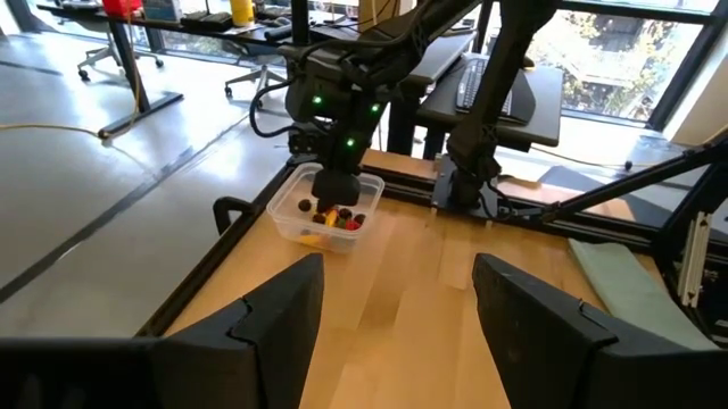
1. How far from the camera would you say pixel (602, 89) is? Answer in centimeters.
306.1 centimeters
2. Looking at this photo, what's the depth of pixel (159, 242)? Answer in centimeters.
179.1 centimeters
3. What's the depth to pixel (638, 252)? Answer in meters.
0.674 meters
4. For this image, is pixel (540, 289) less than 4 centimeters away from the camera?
No
